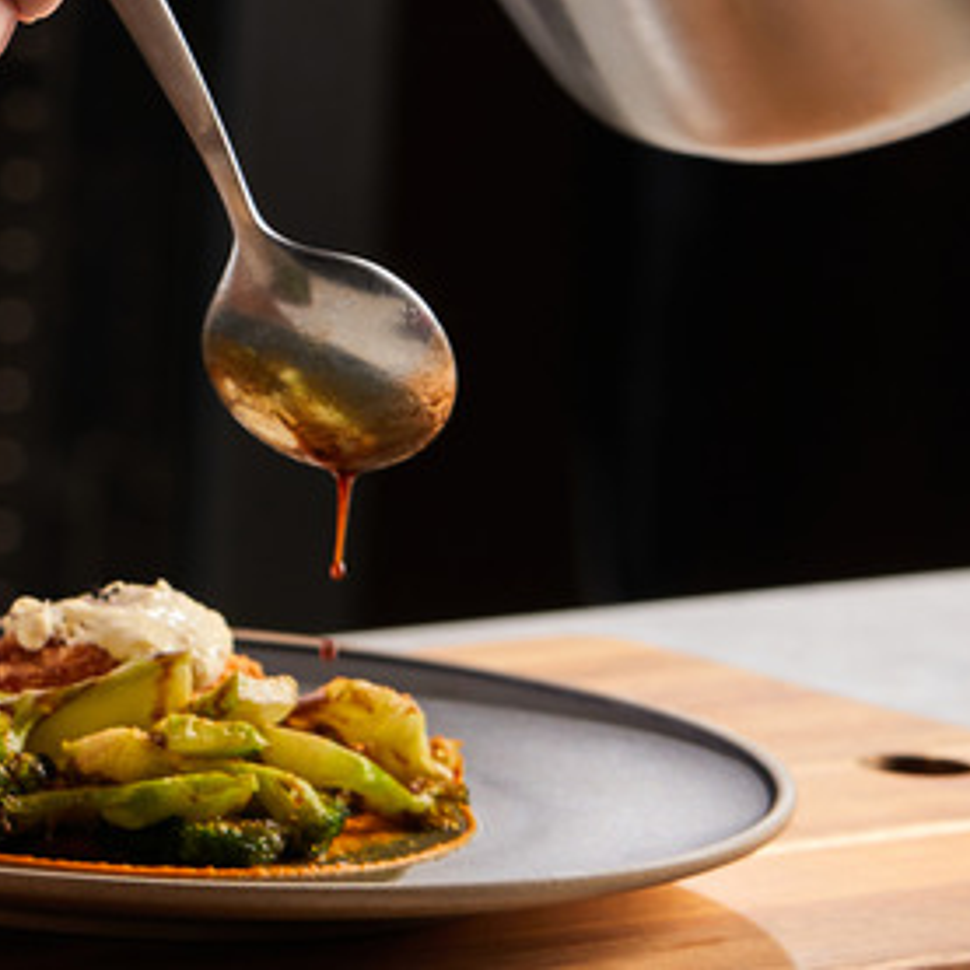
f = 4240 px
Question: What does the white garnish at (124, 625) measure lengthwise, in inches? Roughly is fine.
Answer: 2in

